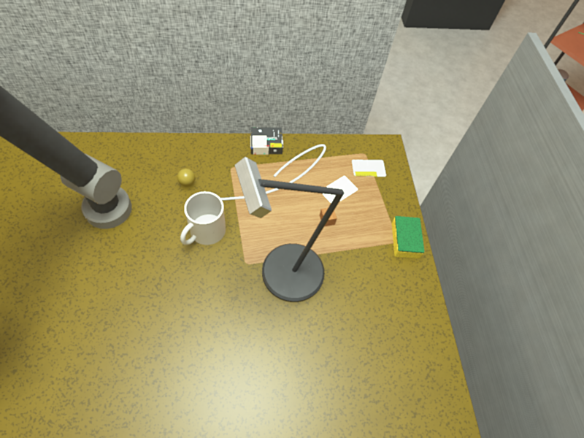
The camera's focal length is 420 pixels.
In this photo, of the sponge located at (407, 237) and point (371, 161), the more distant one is point (371, 161).
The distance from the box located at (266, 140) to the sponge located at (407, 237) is 43.9 cm.
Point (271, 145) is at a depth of 109.6 cm.
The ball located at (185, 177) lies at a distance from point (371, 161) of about 49.0 cm.
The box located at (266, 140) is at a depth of 110.4 cm.
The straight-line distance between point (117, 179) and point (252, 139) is 36.3 cm.
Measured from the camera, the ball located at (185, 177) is 101.0 cm away.
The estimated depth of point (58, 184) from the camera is 101.6 cm.
